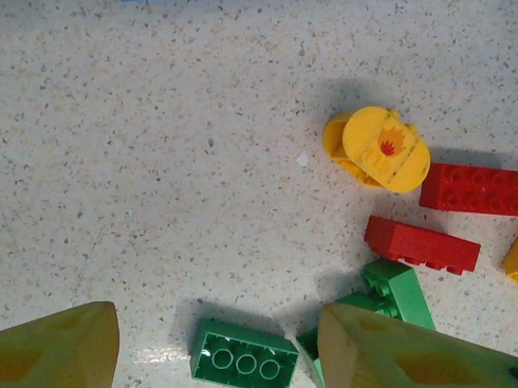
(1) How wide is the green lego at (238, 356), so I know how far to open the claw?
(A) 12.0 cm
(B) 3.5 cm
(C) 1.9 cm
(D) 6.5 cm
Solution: (B) 3.5 cm
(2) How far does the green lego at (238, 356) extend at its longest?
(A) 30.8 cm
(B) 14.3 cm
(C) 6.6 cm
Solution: (C) 6.6 cm
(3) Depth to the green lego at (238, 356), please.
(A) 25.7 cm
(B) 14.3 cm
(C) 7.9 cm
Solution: (A) 25.7 cm
